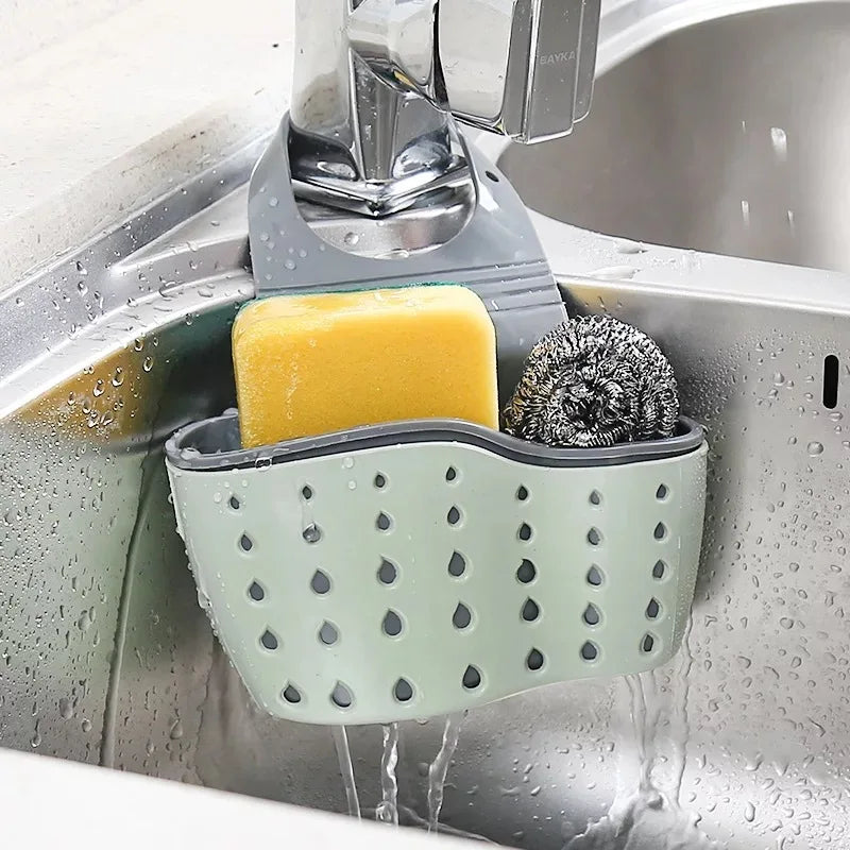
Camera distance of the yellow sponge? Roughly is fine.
643 millimeters
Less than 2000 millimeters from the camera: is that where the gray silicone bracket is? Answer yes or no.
yes
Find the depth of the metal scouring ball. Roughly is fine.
653 millimeters
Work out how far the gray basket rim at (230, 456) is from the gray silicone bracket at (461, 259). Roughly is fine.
130 millimeters
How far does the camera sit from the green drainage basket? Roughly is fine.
649 millimeters
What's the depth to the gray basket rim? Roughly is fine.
627 millimeters
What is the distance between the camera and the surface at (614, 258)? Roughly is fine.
718 millimeters
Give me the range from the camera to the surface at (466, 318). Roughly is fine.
642 millimeters
